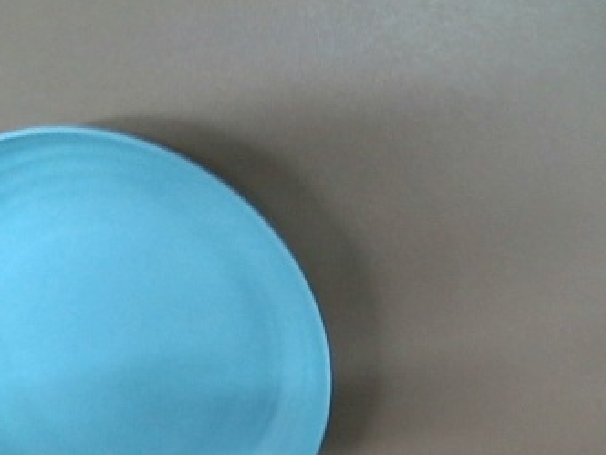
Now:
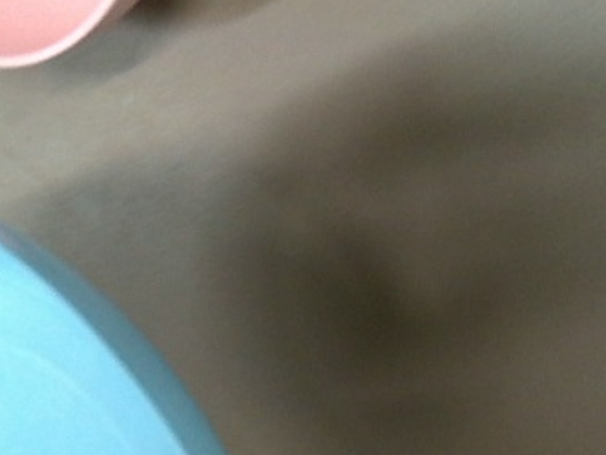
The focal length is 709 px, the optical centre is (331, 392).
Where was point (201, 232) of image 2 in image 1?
out of view
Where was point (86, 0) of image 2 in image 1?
out of view
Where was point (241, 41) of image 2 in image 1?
out of view
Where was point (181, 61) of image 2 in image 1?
out of view
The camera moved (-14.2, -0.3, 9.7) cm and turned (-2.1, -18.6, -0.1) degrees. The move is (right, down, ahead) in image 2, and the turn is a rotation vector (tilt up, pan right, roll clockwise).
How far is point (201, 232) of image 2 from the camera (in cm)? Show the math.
In image 1: out of view, so can't triangulate
Depth ≈ 29.5 cm
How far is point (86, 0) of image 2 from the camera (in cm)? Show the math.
In image 1: out of view, so can't triangulate
Depth ≈ 25.0 cm
